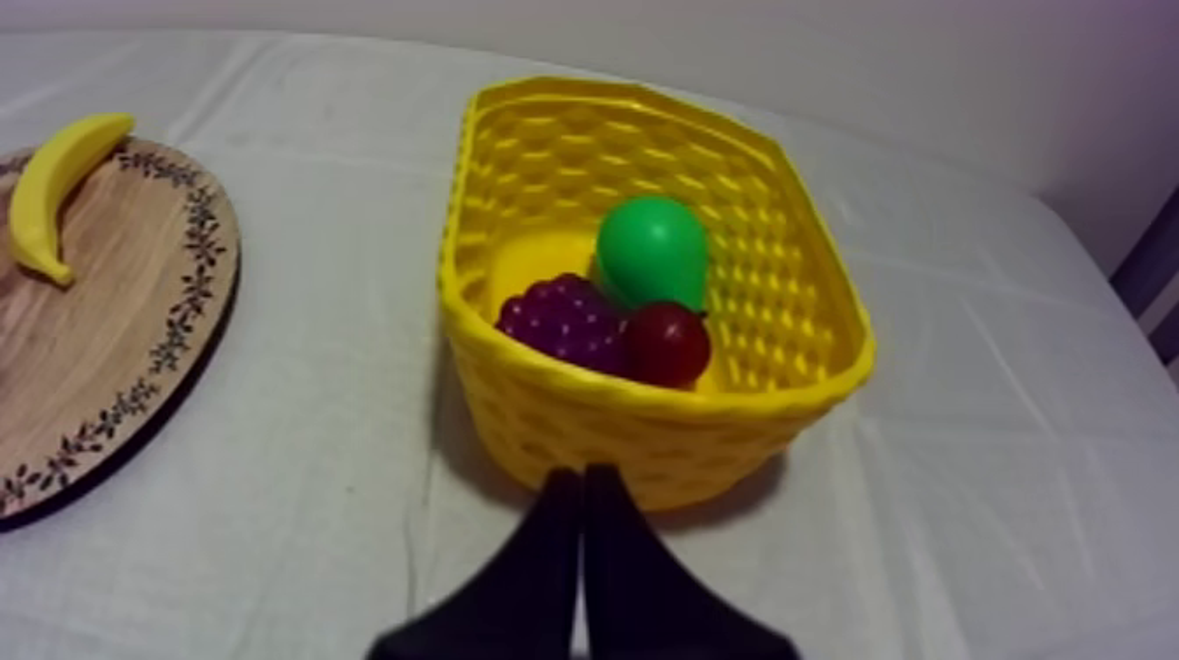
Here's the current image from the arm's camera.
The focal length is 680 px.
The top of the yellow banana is 40 mm above the table.
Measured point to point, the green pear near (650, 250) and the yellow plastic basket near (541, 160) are 86 mm apart.
